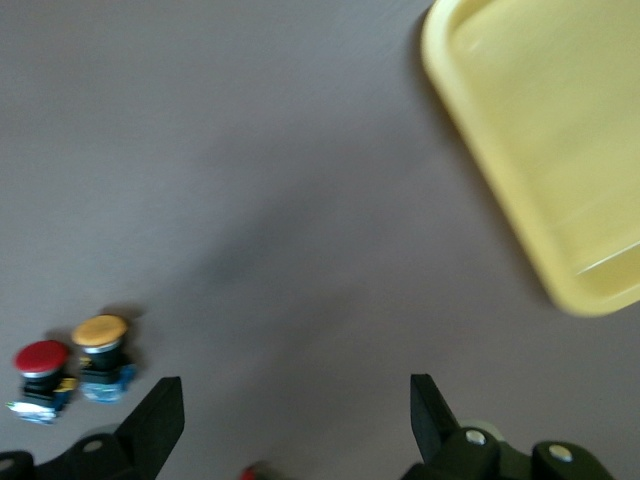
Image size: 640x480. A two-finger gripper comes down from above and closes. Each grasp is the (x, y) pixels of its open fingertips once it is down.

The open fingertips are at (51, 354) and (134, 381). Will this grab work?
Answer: No

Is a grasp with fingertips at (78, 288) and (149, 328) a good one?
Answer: No

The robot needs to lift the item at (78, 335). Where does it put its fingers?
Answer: [[69, 345], [153, 372]]

